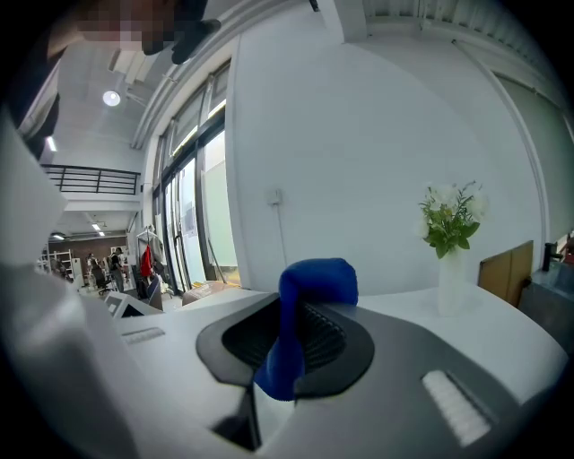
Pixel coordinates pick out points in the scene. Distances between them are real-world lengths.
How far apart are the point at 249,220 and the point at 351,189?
2.052 feet

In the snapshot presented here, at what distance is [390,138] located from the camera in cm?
48.0

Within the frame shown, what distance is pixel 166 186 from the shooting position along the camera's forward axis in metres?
2.208

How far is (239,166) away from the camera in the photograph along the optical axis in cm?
88.5

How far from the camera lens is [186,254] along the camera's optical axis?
186.7cm

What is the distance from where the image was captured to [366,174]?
0.552 metres

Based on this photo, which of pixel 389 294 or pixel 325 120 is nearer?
pixel 389 294

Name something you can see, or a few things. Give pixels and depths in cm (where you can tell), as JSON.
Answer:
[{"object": "cloth", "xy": [314, 282], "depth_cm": 9.3}, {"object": "vase", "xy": [452, 269]}]

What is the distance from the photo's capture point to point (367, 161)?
54.3cm

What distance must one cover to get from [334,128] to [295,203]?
1.471ft

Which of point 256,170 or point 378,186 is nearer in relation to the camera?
point 378,186

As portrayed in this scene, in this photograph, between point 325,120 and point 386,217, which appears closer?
point 386,217

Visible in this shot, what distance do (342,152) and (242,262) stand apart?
35.08 inches

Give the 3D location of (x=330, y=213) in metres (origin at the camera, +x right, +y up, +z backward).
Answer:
(0.200, 0.070, -0.642)

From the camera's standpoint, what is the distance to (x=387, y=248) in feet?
1.732

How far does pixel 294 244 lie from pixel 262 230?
0.747 ft

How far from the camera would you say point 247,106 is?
0.843 metres

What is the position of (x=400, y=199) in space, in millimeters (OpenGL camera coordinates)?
(487, 126, -492)
